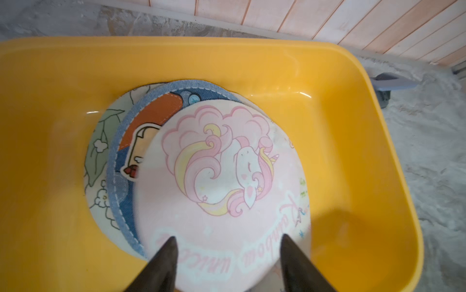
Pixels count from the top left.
Operator: What is the remaining forward travel for the fingers to reach the pink coaster at (221, 177), in cm? Number only.
Robot: 6.9
Operator: Is the storage box at (353, 101) still farther away than 30 centimeters along the line the tool tip is pointing?
Robot: no
Operator: What two moves in the plane at right angles to the fingers would put the TCP in line with the storage box at (353, 101), in cm?
Robot: right: 15.3 / up: 4.5
Operator: Give me the side offset to the pink coaster at (221, 177), measured from the fingertips. Use cm.
Robot: left: 0.8
